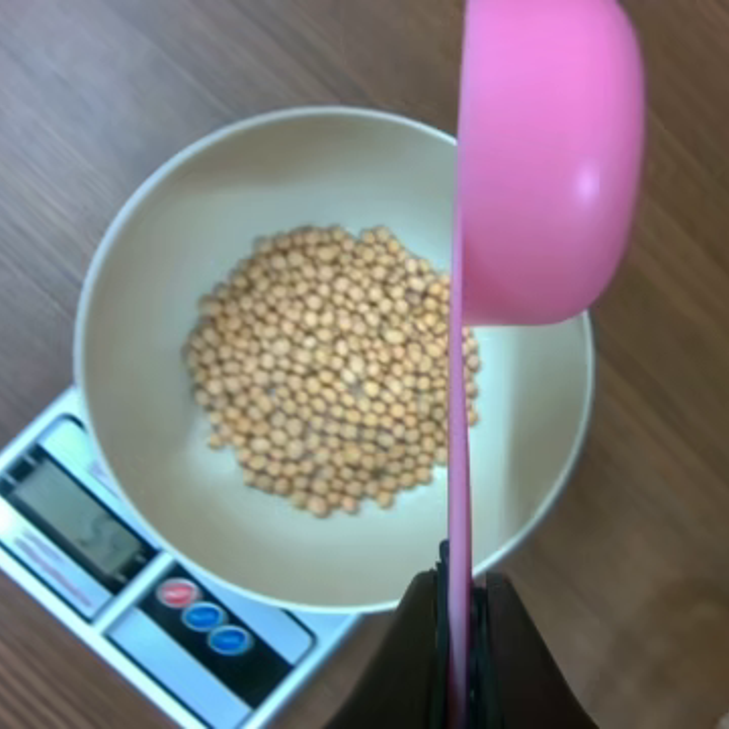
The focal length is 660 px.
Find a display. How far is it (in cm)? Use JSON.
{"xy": [49, 493], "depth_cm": 26.1}
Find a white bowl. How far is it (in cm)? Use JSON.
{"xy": [351, 169], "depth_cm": 24.7}
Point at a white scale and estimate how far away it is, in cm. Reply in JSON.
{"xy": [215, 651], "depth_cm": 26.7}
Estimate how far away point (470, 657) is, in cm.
7.3
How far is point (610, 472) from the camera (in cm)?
34.0
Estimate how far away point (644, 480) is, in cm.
34.4
